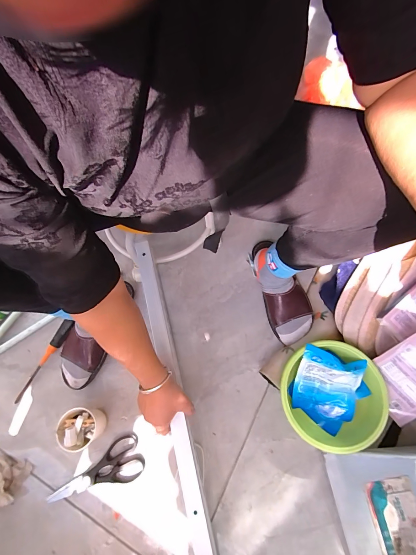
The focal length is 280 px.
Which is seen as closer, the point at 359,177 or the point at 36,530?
the point at 359,177

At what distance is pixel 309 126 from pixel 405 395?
51.1 centimetres

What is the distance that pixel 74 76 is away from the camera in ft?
0.57

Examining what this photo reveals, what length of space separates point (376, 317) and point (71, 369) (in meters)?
0.66

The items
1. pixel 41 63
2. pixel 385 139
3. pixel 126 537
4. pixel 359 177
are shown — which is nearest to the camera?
pixel 41 63

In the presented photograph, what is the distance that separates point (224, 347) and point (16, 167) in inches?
21.15

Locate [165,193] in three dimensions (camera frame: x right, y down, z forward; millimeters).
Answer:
(-43, -85, 280)

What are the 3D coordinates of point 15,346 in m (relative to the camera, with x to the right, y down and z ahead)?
(-0.464, 0.166, 0.668)

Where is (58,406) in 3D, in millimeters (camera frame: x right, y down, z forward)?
(-325, 280, 604)

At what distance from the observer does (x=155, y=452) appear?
1.867 feet

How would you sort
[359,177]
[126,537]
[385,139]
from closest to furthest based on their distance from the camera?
[385,139]
[359,177]
[126,537]

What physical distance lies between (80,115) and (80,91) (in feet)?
0.05

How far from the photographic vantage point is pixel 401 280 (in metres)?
0.55

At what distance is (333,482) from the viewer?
0.53 metres

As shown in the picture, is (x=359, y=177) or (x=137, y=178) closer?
(x=137, y=178)

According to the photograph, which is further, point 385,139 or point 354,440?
point 354,440

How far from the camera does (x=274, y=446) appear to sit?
0.56 meters

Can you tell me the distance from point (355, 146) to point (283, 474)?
58.1 cm

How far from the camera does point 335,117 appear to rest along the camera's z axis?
1.035 ft

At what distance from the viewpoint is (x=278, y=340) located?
0.63 metres

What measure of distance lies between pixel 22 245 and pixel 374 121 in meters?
0.34

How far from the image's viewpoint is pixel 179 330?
65.7 centimetres

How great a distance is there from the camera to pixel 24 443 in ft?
1.90
